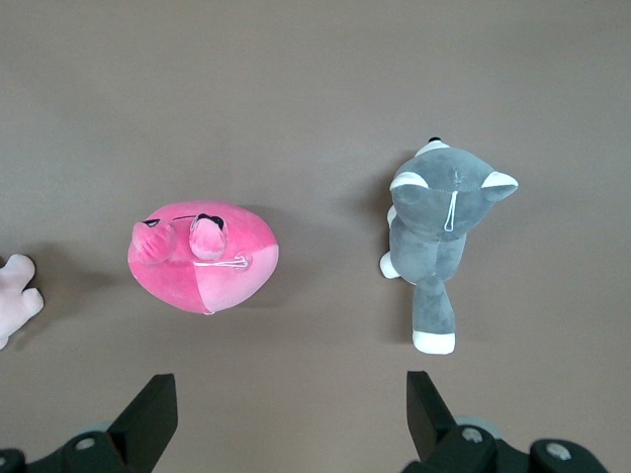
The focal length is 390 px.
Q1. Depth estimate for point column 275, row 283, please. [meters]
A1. 0.595

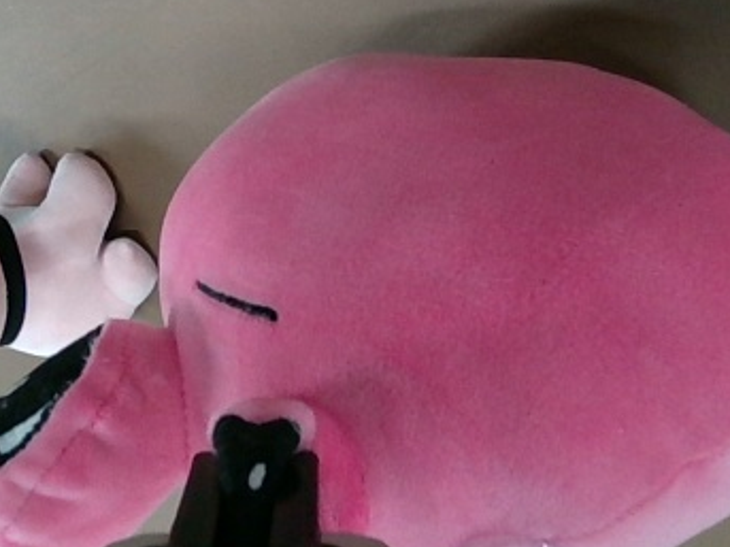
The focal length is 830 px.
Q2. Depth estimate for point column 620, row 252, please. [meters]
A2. 0.173

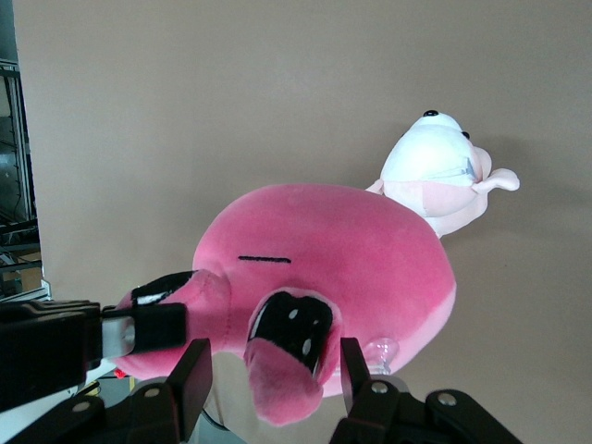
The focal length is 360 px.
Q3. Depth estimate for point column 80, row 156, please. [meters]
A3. 1.017

